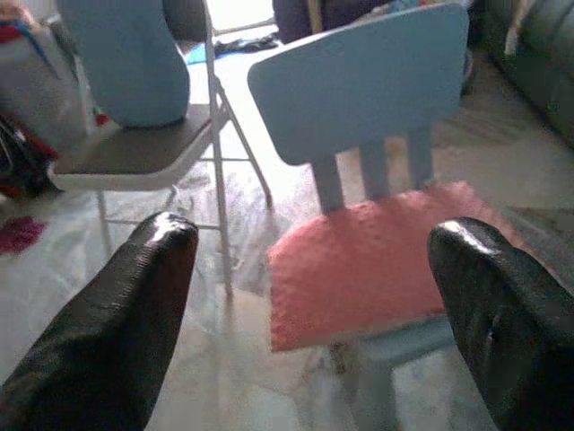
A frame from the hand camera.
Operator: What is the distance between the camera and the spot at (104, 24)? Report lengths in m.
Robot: roughly 0.853 metres
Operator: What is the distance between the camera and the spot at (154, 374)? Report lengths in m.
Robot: roughly 0.074 metres
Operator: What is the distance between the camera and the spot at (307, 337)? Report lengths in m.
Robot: roughly 0.528 metres
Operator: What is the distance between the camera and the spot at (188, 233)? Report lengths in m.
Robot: roughly 0.093 metres
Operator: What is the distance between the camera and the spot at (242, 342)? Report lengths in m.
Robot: roughly 0.901 metres
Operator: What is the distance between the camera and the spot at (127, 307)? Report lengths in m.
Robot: roughly 0.063 metres
